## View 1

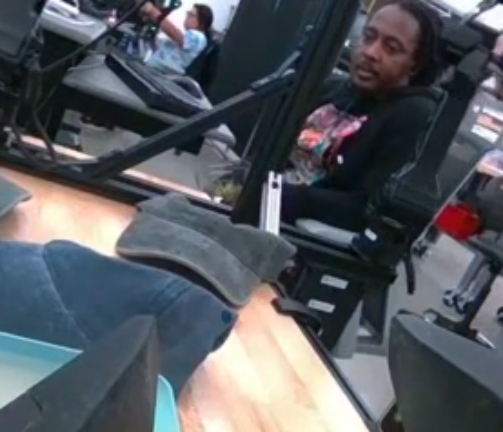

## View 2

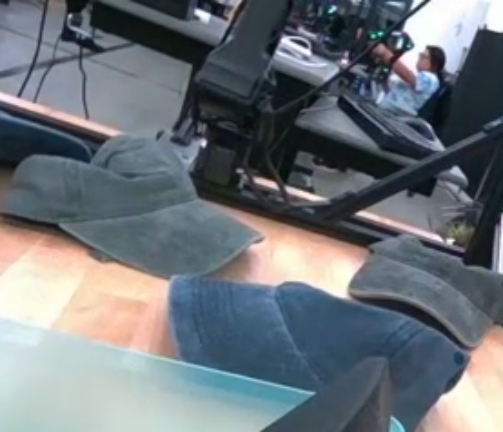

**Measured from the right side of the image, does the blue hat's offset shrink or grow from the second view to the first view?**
grow

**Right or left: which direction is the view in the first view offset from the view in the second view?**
right

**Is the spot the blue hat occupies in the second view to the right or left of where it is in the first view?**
right

